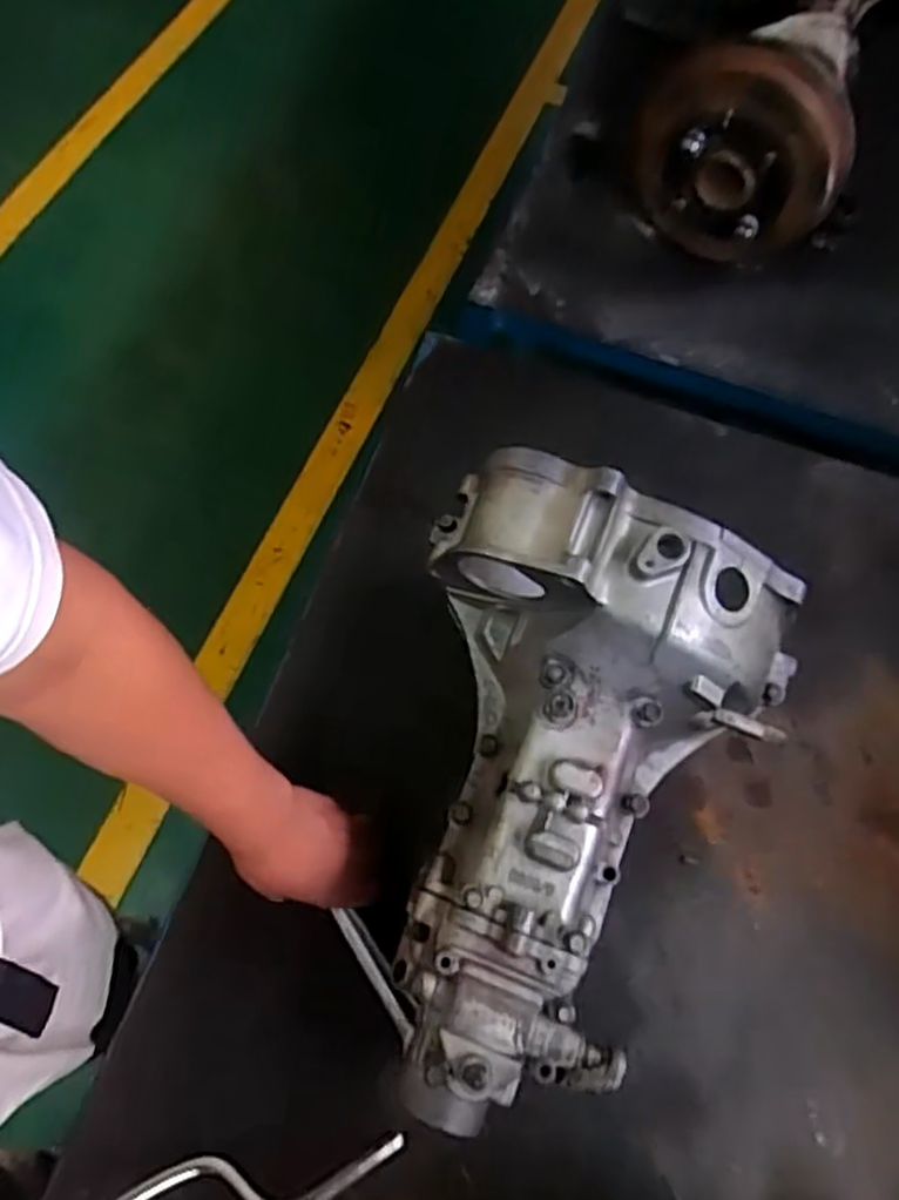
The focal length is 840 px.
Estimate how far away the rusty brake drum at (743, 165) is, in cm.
102.7
